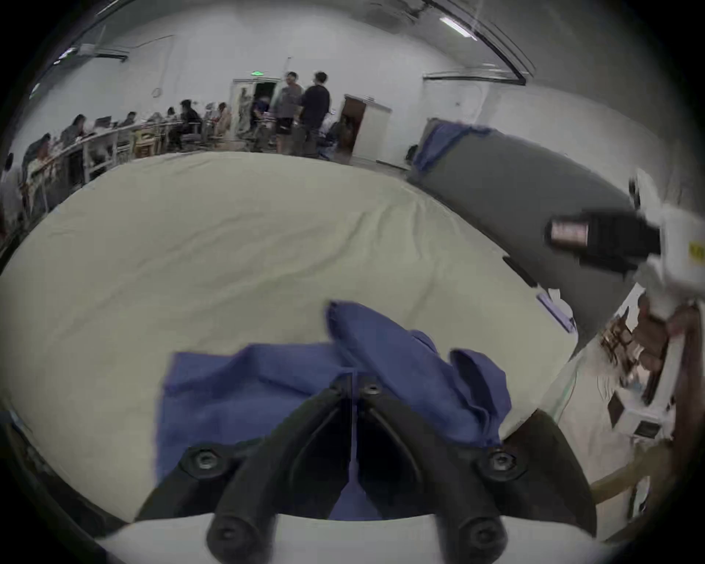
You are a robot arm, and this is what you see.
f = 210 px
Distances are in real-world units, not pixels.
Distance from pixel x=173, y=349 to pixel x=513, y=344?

49.2 cm

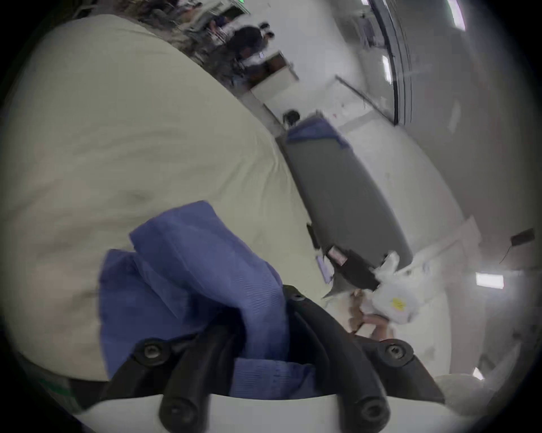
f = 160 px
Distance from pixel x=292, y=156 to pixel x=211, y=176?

97.2 cm

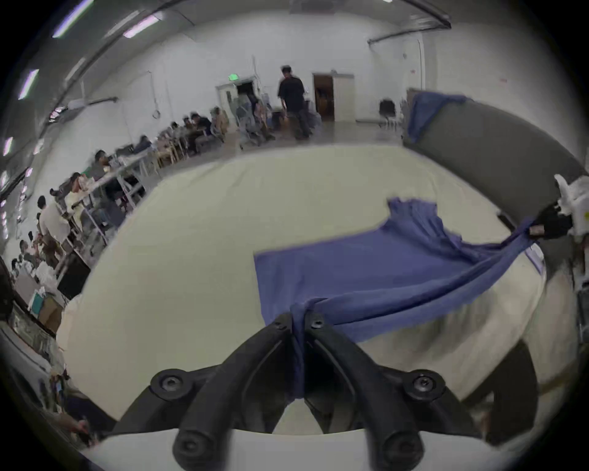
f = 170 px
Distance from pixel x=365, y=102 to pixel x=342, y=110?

109.7 cm

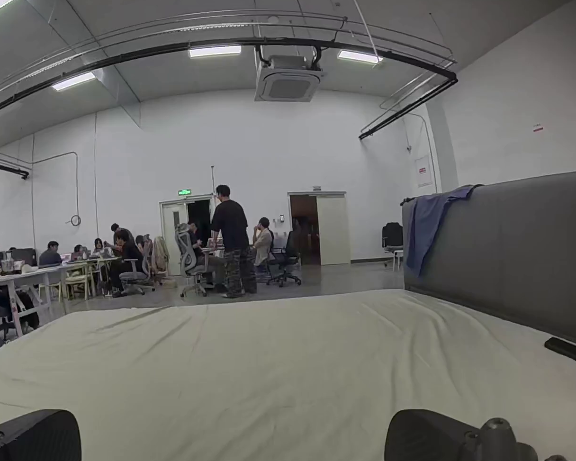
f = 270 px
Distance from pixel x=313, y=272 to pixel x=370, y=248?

258.9 cm

